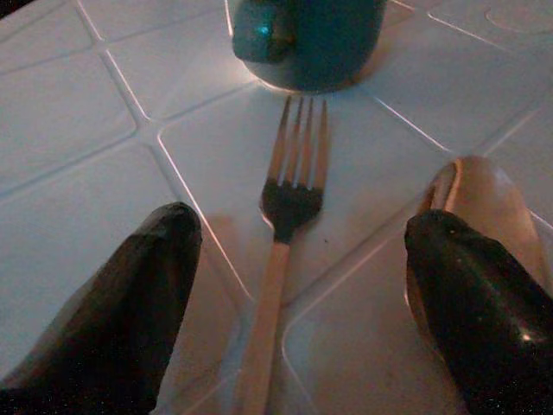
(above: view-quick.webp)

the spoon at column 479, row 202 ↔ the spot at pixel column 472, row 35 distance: 15.1 cm
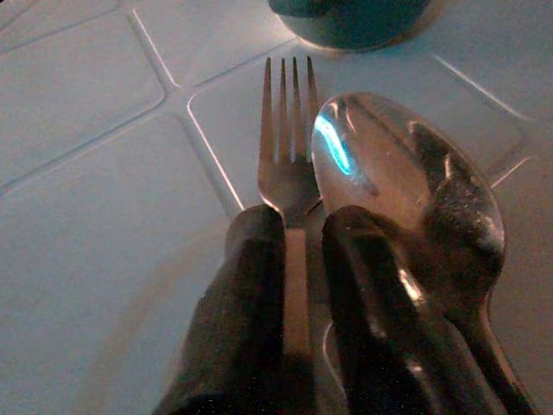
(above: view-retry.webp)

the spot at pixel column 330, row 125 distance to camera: 11.9 cm
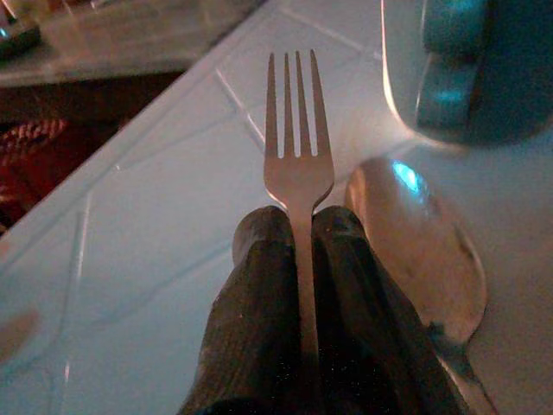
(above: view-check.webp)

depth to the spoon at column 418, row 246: 11.4 cm
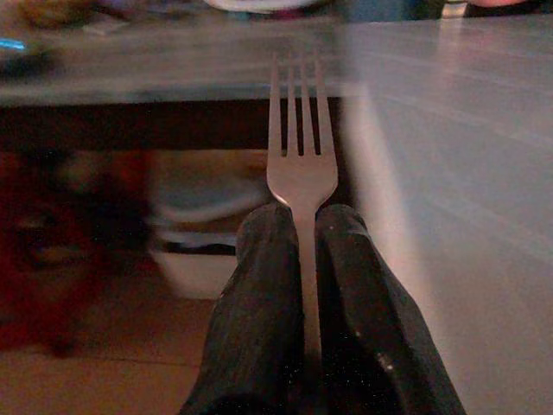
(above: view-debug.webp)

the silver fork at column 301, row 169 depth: 11.2 cm
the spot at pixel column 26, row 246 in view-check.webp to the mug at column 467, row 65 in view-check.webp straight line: 20.5 cm
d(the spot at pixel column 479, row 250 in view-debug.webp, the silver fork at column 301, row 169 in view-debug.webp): 9.3 cm
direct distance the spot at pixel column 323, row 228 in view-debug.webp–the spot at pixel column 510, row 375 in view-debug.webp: 7.8 cm
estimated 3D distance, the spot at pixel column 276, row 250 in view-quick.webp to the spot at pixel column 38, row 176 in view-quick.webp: 10.2 cm
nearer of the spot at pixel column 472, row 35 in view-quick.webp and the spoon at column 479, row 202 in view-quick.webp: The spoon at column 479, row 202 in view-quick.webp
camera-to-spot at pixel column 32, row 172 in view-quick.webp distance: 13.9 cm
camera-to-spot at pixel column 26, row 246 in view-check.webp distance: 17.1 cm
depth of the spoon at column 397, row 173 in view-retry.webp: 10.3 cm
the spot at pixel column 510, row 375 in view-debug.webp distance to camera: 10.4 cm
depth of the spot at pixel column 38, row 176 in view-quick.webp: 13.8 cm
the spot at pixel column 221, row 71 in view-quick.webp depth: 18.4 cm
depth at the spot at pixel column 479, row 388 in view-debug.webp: 10.1 cm
